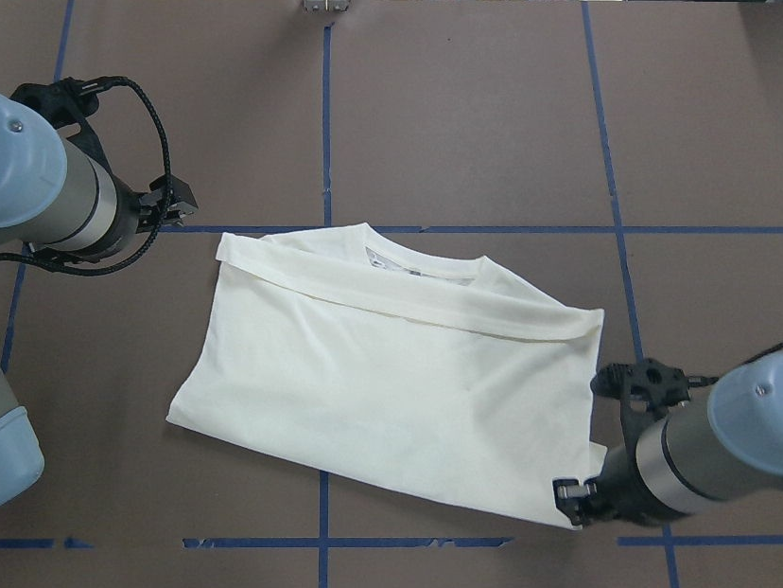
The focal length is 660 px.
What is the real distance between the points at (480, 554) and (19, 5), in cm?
104.1
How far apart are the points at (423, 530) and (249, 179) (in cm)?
51.8
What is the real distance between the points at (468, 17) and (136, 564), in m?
0.902
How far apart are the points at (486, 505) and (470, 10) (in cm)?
74.5
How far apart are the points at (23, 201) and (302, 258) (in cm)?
51.8
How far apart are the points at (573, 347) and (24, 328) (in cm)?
69.6
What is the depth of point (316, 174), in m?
0.930
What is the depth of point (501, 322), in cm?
84.6
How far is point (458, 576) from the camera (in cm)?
74.6
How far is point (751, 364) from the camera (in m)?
0.436
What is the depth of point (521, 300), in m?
0.847
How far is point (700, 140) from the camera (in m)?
0.953
